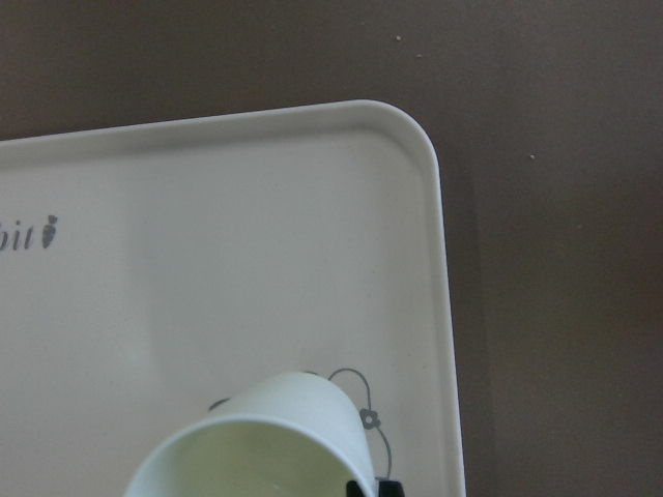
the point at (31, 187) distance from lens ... 246 mm.
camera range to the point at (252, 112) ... 234 mm.
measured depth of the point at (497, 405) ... 220 mm.
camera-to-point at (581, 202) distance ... 216 mm.
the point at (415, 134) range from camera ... 216 mm.
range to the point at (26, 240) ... 247 mm.
